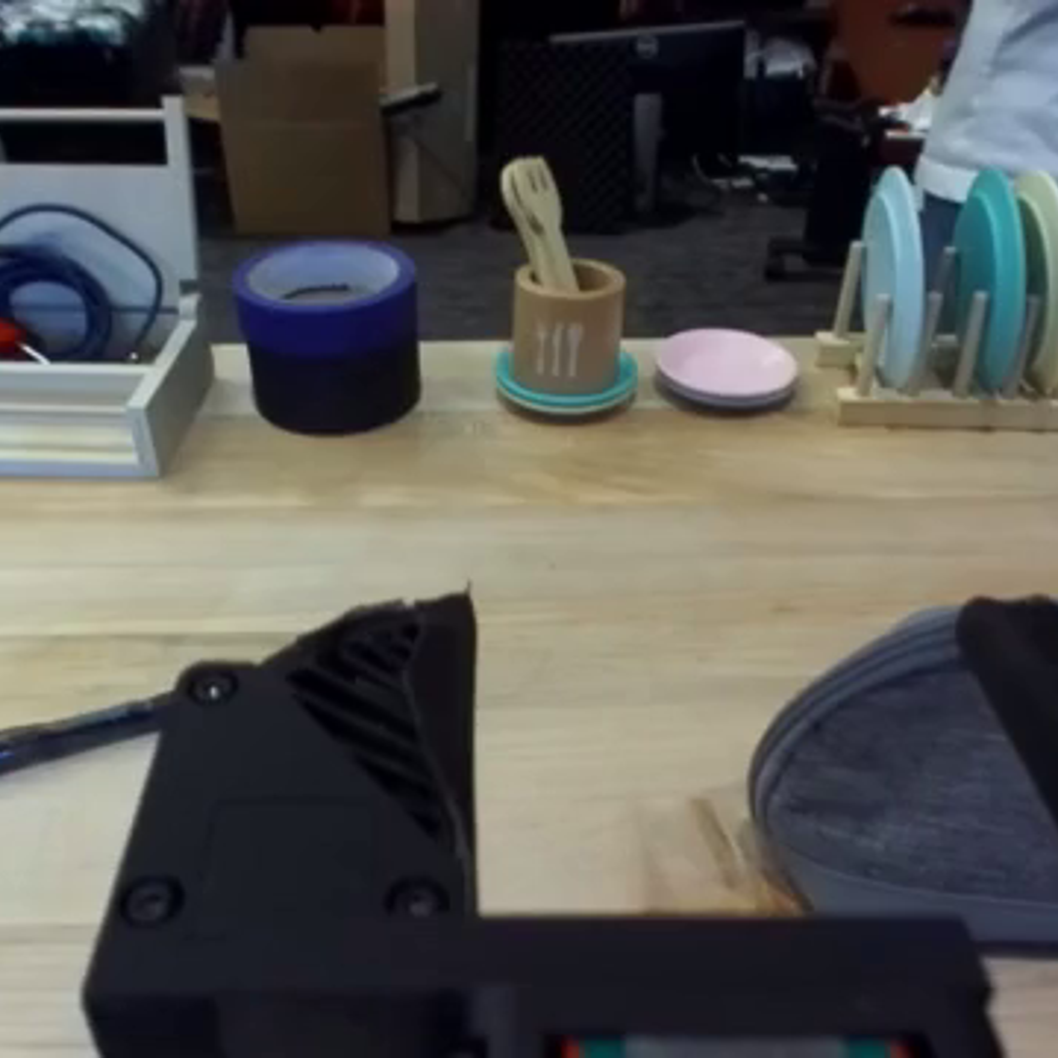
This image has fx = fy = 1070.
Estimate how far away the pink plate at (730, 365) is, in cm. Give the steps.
Physical span: about 7.5 cm
Edge pixels: (659, 364), (794, 364)
Span in the image = 794 - 659 = 135 px
Distance = focal length * physical span / span in the image = 1070 * 7.5 / 135 = 59.4 cm
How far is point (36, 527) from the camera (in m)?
0.505
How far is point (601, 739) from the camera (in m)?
0.395
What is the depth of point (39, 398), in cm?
55.0
